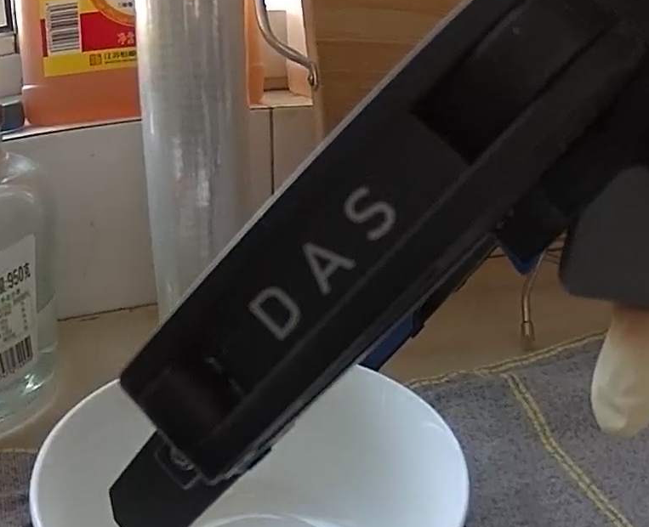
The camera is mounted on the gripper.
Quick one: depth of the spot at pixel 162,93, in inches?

9.7

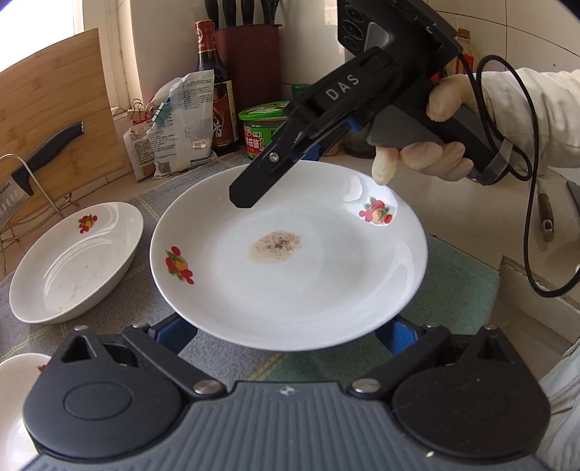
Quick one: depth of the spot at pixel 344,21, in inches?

5.9

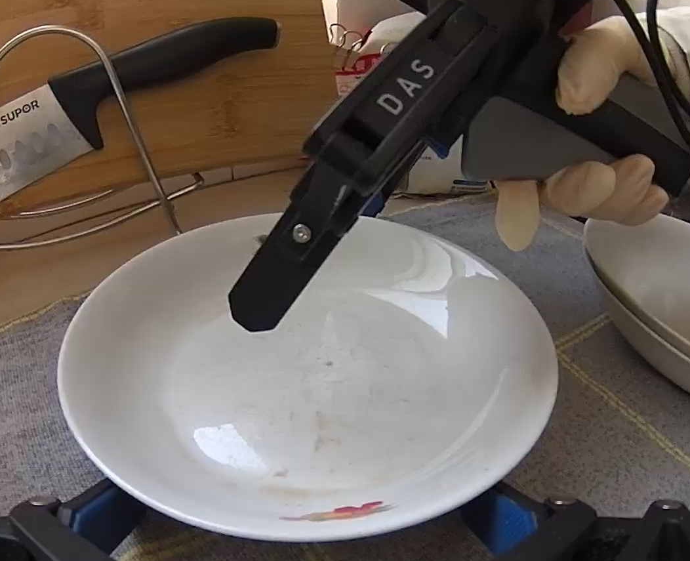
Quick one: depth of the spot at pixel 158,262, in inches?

8.0

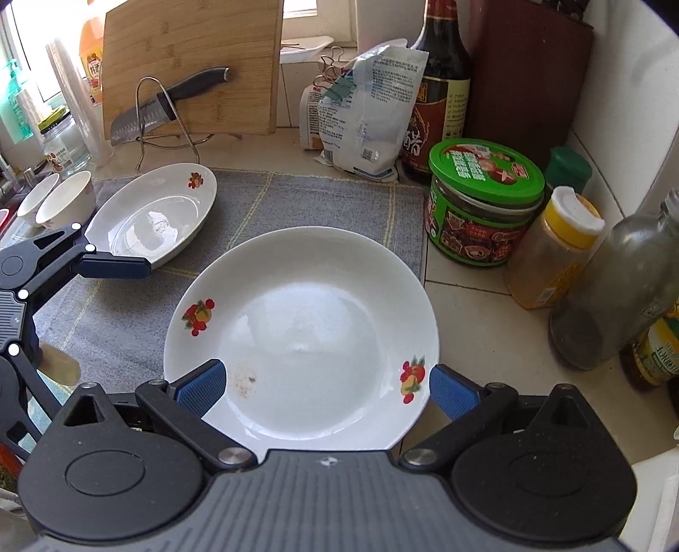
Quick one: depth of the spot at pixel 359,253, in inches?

9.1

